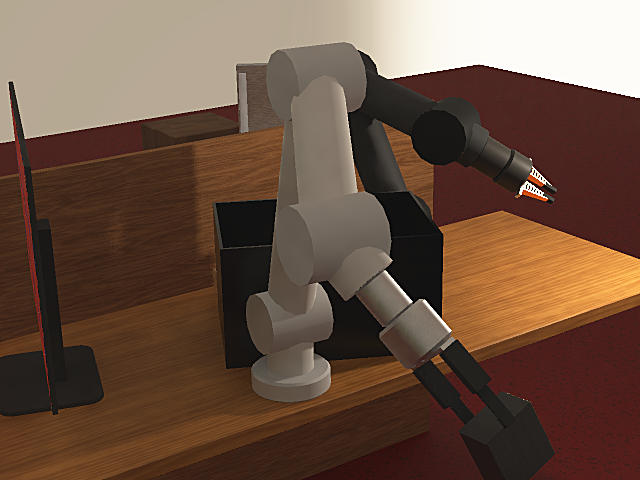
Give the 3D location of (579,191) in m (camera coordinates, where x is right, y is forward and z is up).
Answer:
(1.232, 5.268, 0.230)

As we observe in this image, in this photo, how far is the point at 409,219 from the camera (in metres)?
2.13

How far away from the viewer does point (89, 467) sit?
1621 millimetres

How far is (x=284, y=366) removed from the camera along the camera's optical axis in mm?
1801

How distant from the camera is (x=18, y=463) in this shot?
1.64m

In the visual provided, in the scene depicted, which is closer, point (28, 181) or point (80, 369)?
point (28, 181)

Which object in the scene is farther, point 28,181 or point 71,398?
point 71,398

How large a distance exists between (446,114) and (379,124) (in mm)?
224

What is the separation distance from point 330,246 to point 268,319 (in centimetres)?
45.4

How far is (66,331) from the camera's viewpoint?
207.7cm

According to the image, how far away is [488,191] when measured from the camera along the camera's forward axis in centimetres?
529.7

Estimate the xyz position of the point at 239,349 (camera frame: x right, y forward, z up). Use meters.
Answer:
(-0.138, 1.907, -0.188)

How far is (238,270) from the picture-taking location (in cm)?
185.8

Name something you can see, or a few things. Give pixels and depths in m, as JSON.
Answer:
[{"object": "monitor", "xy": [29, 366], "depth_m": 1.918}]

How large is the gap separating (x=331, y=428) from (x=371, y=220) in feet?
5.51

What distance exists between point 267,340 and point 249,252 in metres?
0.16

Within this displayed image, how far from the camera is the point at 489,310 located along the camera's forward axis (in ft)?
6.99

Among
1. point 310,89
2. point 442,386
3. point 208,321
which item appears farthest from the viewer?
point 208,321
